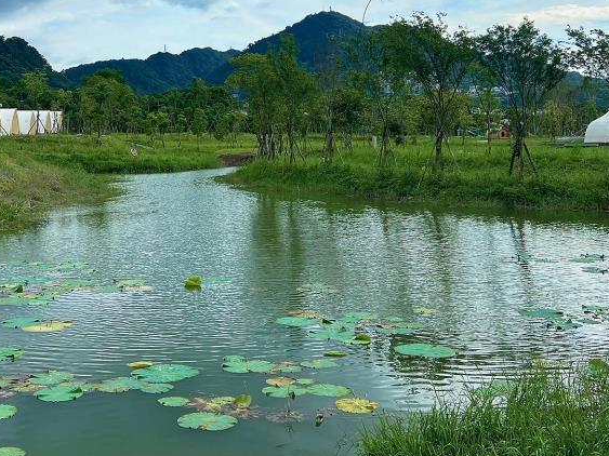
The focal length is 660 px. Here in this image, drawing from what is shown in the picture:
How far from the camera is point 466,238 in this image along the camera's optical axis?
14791 millimetres

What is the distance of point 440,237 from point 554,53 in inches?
390

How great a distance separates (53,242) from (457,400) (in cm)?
1041

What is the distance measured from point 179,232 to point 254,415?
34.7 feet

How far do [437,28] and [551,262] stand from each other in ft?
46.8

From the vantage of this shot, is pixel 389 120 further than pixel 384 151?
Yes

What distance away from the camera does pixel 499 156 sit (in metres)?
28.0

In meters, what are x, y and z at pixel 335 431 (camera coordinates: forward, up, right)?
(4.93, -1.48, 0.22)

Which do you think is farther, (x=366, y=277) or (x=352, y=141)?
(x=352, y=141)

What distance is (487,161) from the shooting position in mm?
26888

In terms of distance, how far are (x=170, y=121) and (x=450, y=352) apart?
63455 millimetres

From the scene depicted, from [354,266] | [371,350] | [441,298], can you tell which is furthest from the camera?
[354,266]

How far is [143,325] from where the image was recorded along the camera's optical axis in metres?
7.52

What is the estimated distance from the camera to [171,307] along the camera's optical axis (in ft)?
27.6

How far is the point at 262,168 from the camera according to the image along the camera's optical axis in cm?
3287

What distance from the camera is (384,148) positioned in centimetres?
2730

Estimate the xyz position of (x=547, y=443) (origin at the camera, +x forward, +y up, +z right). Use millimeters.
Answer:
(4052, -1232, 1375)

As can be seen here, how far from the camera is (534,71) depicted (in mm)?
22074

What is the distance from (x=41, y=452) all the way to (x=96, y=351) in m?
2.11

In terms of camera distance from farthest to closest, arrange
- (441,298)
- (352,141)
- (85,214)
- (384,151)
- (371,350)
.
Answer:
(352,141), (384,151), (85,214), (441,298), (371,350)

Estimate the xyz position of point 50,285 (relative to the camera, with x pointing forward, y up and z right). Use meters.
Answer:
(9.35, -0.85, -3.70)

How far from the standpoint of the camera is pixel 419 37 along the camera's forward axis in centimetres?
2384

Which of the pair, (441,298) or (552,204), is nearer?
(441,298)
